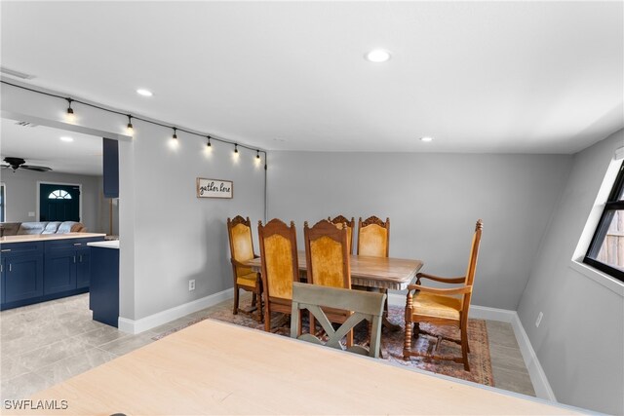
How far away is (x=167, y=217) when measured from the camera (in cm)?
362

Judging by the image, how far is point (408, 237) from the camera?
4.46 metres

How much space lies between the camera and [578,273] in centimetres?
246

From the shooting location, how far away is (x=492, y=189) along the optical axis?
13.3 feet

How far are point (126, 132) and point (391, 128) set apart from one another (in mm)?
2613

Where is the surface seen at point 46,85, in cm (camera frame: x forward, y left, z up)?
(235, 196, 91)

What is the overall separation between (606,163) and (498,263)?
174 cm

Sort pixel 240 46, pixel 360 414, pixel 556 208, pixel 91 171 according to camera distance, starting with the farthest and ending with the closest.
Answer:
pixel 91 171, pixel 556 208, pixel 240 46, pixel 360 414

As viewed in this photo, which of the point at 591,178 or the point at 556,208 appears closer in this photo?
the point at 591,178

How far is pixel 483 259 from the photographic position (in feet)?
13.5

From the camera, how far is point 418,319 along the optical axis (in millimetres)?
2795

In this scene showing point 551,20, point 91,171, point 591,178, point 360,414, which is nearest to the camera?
point 360,414

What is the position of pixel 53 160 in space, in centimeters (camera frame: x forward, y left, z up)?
(680, 551, 102)

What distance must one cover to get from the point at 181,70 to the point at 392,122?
184 centimetres

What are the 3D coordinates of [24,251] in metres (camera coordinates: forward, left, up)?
(4.32, 3.88, -0.59)

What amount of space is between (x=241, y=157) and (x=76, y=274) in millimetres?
3076

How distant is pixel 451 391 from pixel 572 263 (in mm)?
2363

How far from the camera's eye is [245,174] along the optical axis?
488 centimetres

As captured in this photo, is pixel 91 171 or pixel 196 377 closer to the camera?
pixel 196 377

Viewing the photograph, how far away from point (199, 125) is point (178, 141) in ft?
1.21

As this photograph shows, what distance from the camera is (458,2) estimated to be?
1.21 m

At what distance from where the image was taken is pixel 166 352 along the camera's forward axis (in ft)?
4.00

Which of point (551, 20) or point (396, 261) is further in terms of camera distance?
point (396, 261)
